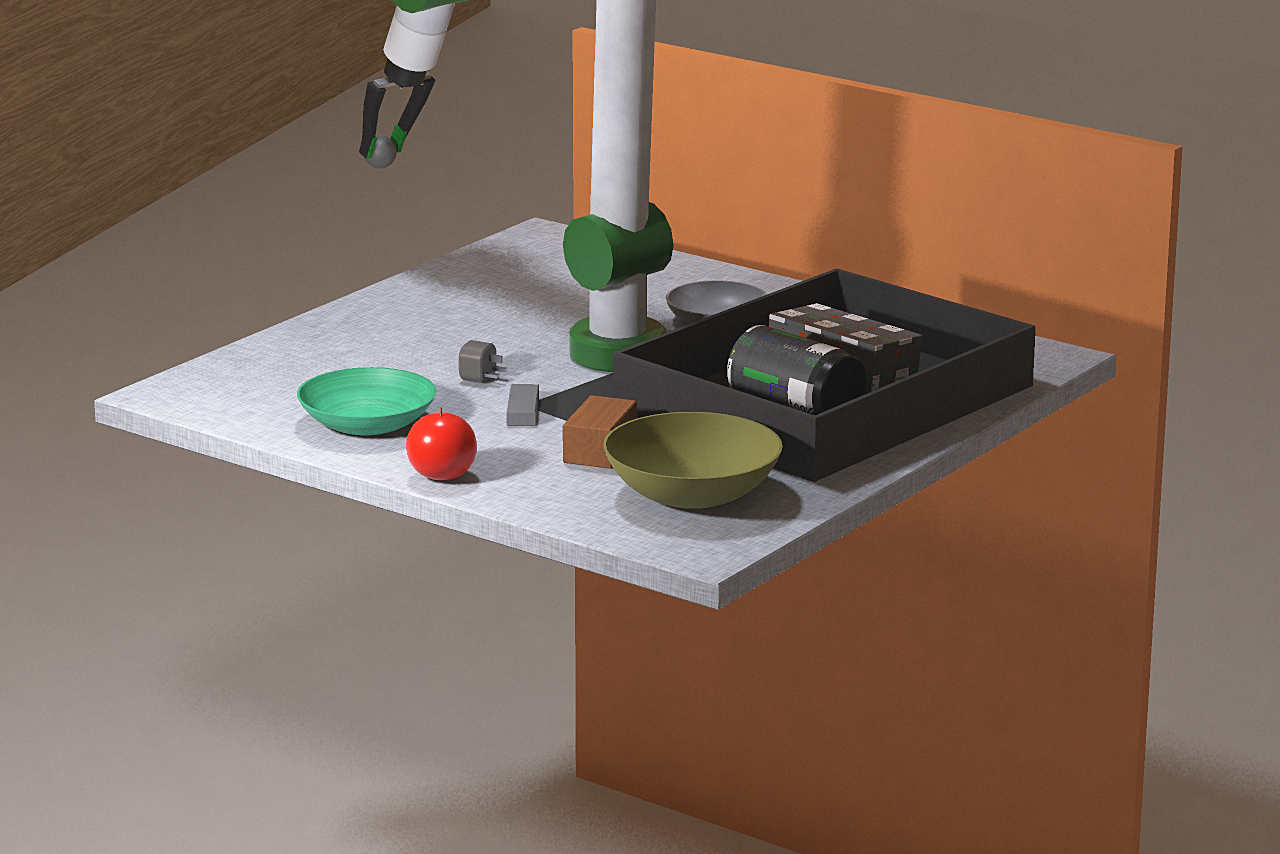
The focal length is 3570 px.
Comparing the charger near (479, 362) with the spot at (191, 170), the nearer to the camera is the charger near (479, 362).
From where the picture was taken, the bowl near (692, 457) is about 3.93m away.
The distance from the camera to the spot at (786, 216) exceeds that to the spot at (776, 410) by 0.72m.
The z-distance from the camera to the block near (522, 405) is 4.07m.
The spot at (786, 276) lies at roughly 4.67m from the camera.
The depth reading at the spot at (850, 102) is 4.52m.
